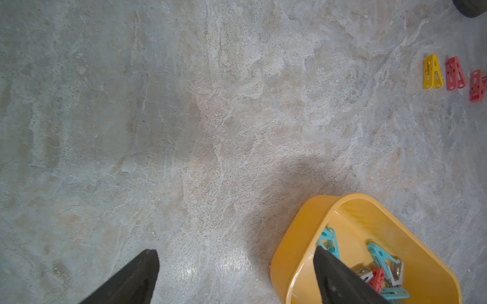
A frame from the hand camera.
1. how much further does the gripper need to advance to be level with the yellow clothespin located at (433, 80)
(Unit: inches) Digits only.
10.4
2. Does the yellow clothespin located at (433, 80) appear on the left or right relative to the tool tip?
right
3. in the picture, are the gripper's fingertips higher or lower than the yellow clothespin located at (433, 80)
lower
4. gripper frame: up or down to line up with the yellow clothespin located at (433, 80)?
up
